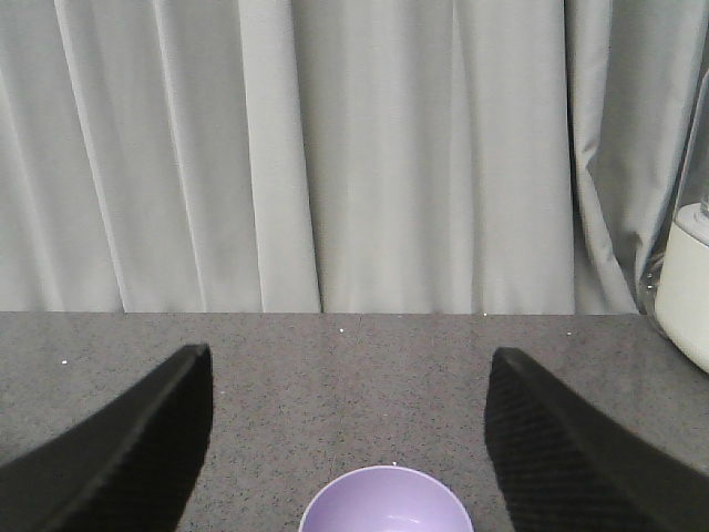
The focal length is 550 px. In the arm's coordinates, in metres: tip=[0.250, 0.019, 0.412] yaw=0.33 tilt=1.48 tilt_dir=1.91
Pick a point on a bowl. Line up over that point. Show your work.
Bowl: at (378, 498)
Where the gripper would land: below the picture
Error right in the picture: about 0.014 m
Error up in the picture: about 0.242 m
Picture right, in the arm's axes = (cos(yaw), sin(yaw)) = (cos(0.33), sin(0.33)) = (0.946, 0.324)
Picture up, in the arm's axes = (-sin(yaw), cos(yaw)) = (-0.324, 0.946)
Move = error right * picture right + error up * picture up = 0.014 * (0.946, 0.324) + 0.242 * (-0.324, 0.946) = (-0.065, 0.233) m
Goal = tip + move = (0.250, 0.019) + (-0.065, 0.233) = (0.185, 0.252) m
Length of the move = sqrt((-0.065)^2 + 0.233^2) = 0.242 m
Lined up to begin with (within 0.02 m)? 0.242 >= 0.02, so no
